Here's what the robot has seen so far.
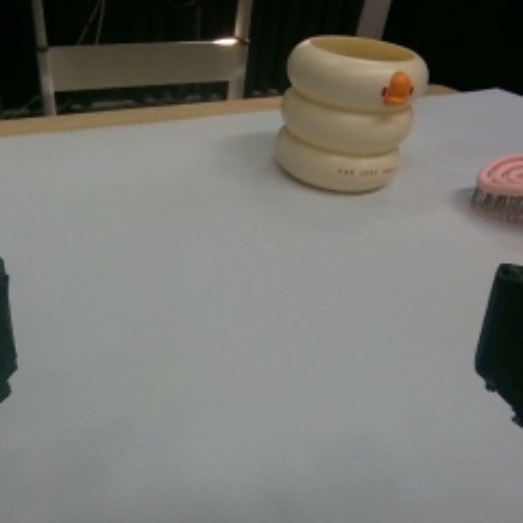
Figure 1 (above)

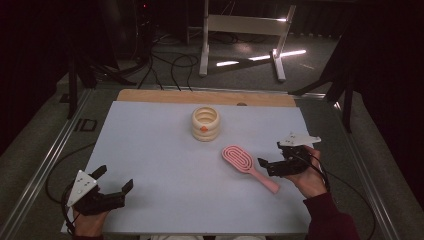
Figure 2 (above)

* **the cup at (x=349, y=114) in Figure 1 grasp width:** 97 mm
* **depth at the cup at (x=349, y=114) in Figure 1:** 337 mm
